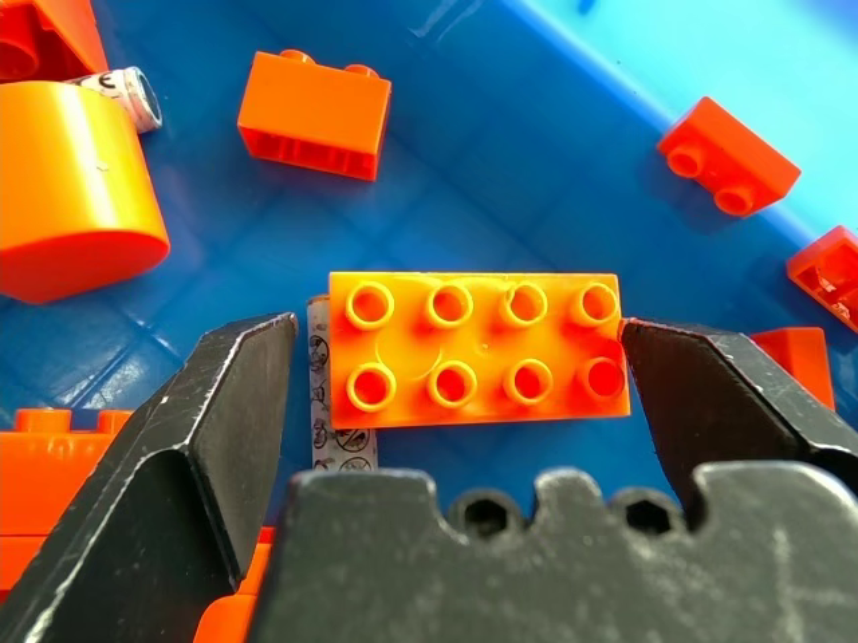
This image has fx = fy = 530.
1. Is the eight-stud orange brick more than 1.7 cm in width? True or false?
True
2. What's your best estimate of how long the eight-stud orange brick is, in cm?
Around 5.9 cm
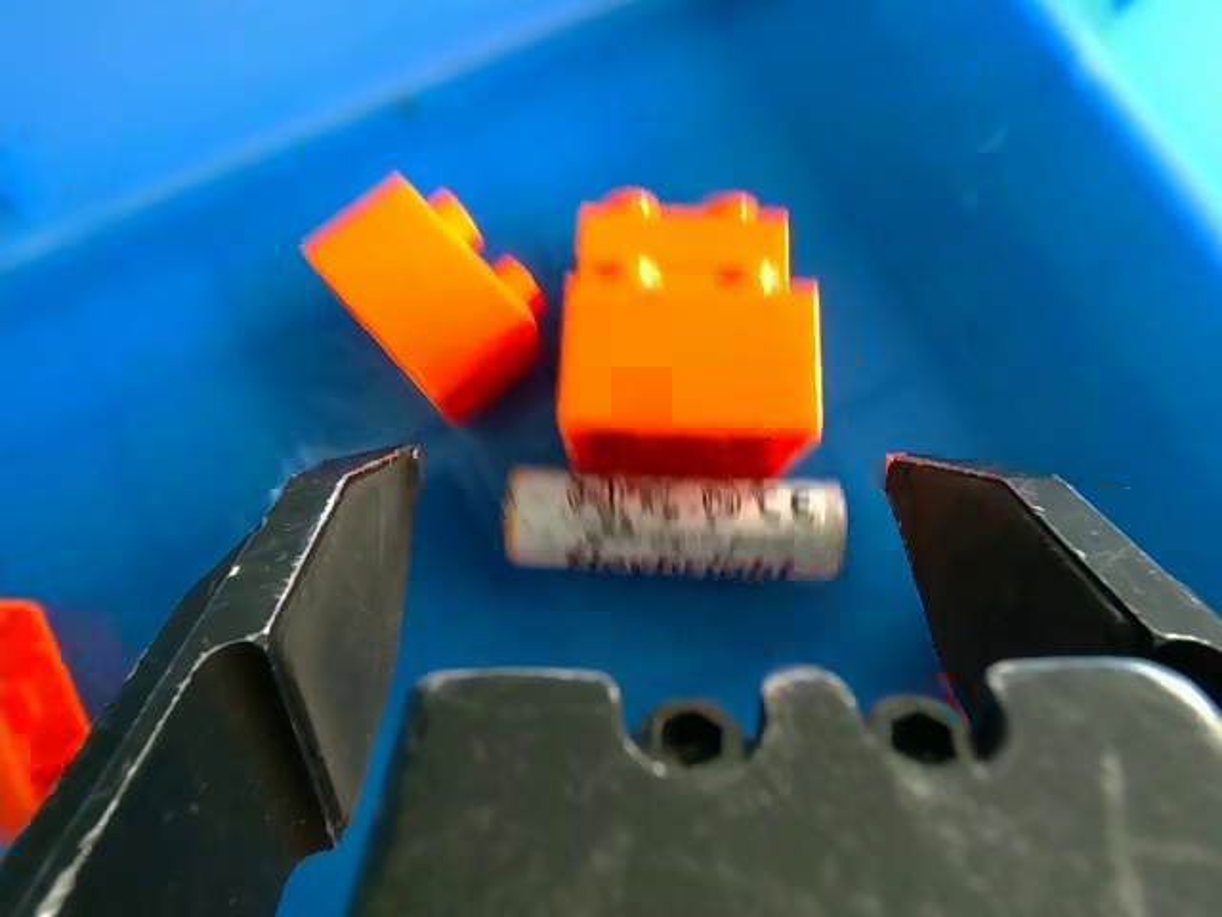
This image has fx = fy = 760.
3. Is the orange brick more than 1 cm in width? True or false?
True
